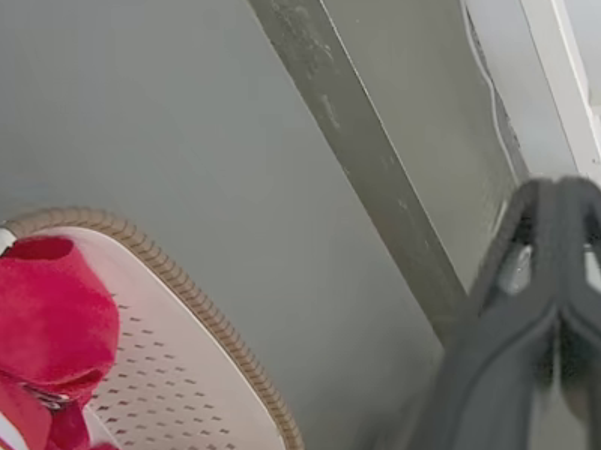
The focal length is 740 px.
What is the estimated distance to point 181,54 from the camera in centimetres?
68.3

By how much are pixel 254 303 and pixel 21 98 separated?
0.27 metres

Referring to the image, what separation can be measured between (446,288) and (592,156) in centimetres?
24.9

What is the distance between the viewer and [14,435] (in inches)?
17.32

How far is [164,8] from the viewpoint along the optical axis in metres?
0.67

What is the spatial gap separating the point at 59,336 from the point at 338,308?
41.0 cm

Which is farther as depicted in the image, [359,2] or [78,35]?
[359,2]

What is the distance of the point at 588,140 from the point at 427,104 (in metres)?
0.20

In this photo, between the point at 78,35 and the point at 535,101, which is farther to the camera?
the point at 535,101

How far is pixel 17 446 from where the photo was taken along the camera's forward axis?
0.44 metres

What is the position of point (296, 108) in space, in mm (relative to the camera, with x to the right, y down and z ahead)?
(-4, -124, 804)

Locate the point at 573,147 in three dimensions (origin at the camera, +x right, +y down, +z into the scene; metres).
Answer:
(0.327, -0.094, 0.854)

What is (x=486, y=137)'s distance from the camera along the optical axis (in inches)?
40.39

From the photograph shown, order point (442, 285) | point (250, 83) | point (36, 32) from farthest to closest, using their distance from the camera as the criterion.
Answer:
point (442, 285) > point (250, 83) > point (36, 32)

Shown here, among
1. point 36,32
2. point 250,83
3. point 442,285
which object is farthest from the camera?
point 442,285

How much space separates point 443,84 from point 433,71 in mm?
27

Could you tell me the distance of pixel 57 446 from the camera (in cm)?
53.8

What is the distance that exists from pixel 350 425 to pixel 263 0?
45.6 cm

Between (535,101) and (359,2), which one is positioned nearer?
(359,2)

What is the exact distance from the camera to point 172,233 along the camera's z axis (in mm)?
660

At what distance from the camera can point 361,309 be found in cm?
87.0

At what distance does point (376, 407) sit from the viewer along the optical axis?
0.87 meters

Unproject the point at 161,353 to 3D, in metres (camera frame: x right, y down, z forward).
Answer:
(-0.085, 0.081, 0.527)
